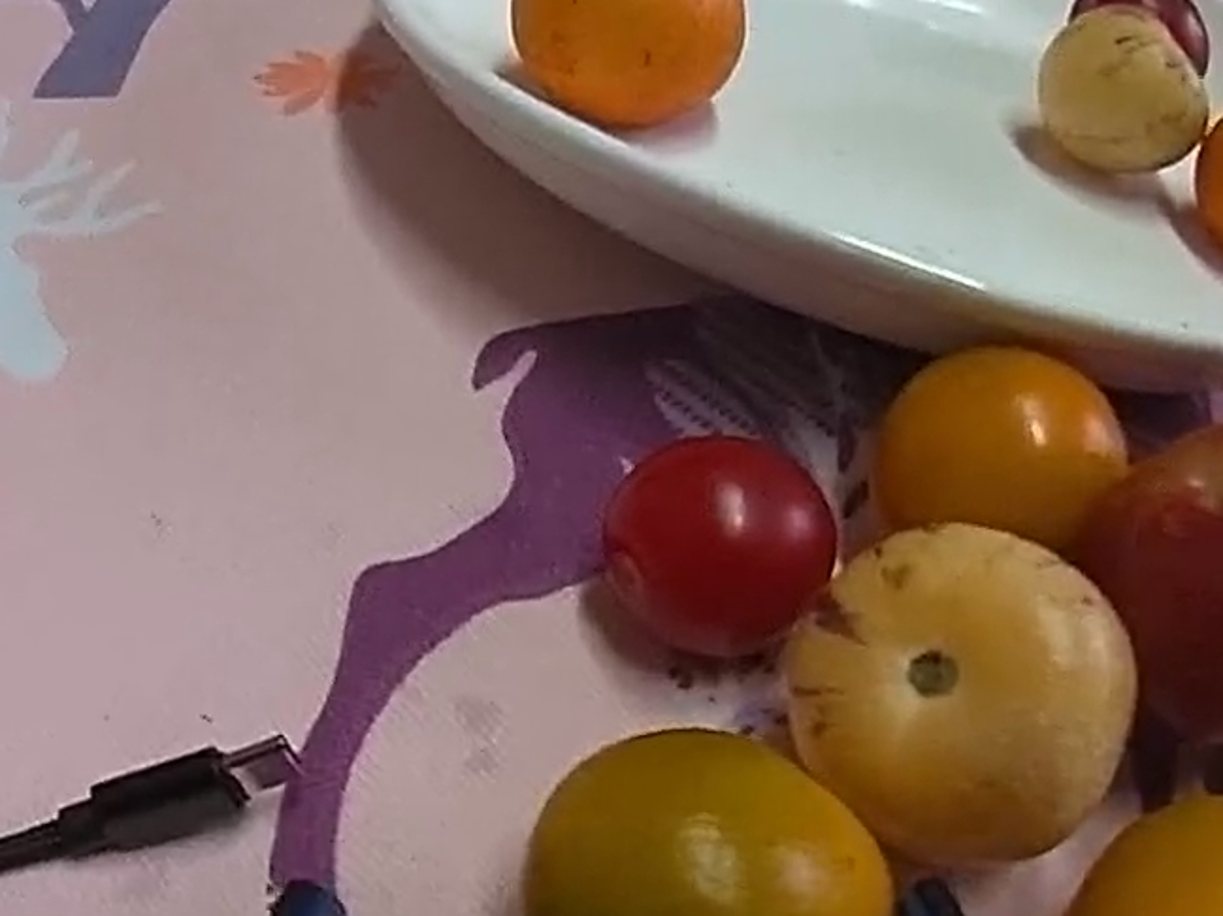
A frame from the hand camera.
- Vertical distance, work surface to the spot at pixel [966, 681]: 0.031 m
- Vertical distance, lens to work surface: 0.127 m
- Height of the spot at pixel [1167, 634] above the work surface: 0.034 m
